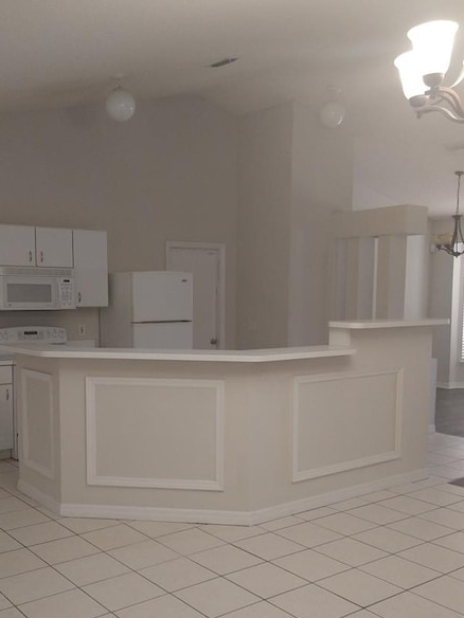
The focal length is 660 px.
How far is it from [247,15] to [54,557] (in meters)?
3.33

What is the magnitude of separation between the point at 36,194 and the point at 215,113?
2.22 meters

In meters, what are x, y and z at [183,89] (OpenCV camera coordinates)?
(-0.45, -2.01, 6.25)

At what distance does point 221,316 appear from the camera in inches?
284

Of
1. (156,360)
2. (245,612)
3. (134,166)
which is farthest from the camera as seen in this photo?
(134,166)

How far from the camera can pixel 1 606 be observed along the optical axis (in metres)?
2.74

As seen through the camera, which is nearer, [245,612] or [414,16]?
[245,612]

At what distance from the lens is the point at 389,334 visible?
465 centimetres

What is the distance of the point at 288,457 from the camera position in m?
4.00

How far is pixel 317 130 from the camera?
6870 mm

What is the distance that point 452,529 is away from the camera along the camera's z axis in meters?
3.85

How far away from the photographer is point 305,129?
6746 mm

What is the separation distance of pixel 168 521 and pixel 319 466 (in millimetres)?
1028

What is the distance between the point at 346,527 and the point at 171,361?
141 cm

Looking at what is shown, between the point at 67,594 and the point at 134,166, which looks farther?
the point at 134,166

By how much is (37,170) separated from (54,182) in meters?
0.19

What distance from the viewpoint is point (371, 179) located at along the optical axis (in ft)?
27.7

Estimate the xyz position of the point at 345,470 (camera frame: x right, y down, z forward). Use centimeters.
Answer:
(75, 107, 436)

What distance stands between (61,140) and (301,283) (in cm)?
266

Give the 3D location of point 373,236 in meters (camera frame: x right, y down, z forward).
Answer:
(1.35, -0.69, 6.52)

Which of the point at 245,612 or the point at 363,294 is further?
the point at 363,294

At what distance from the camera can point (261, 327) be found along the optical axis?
6963 millimetres

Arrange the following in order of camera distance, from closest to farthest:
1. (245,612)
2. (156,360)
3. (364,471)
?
(245,612) → (156,360) → (364,471)
